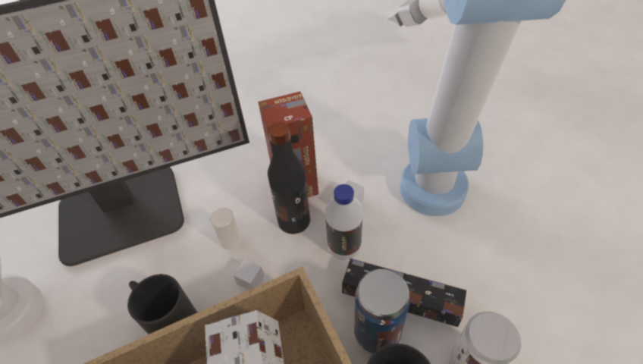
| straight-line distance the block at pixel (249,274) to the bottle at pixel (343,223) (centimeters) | 17.7 |
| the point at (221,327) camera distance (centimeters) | 53.9 |
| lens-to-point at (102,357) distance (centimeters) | 54.6 |
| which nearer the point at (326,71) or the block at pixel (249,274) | block at pixel (249,274) |
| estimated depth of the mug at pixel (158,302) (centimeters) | 67.5 |
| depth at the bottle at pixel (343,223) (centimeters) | 66.7 |
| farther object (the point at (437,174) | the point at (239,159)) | point at (239,159) |
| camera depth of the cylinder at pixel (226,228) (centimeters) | 72.3 |
